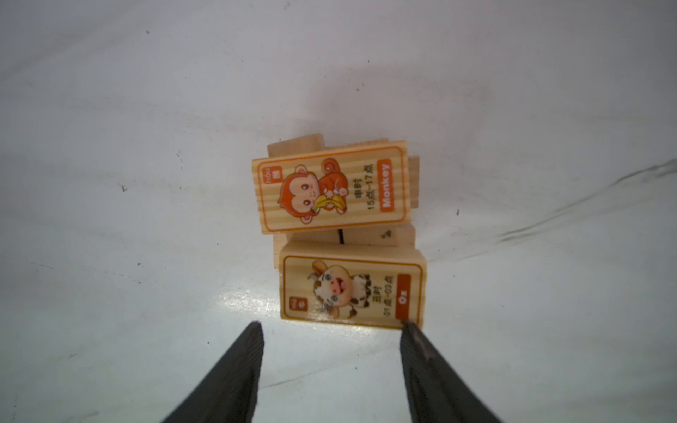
Which is nearer in depth, pixel 117,65 or pixel 123,349? Tell me briefly.
Pixel 117,65 is nearer the lens.

What's the depth to pixel 554,156? I need it in inches. Tell me briefly.
It's about 5 inches away.

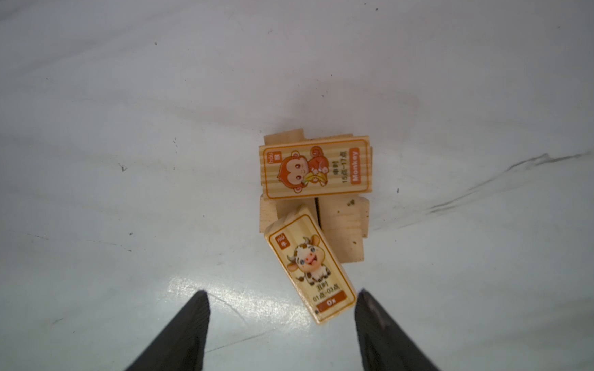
Which is nearer in depth, pixel 400,166 or pixel 327,275? Tell me briefly.
Pixel 327,275 is nearer the lens.

What's the depth to pixel 420,122? I need it in inches. Tell me briefly.
It's about 7 inches away.

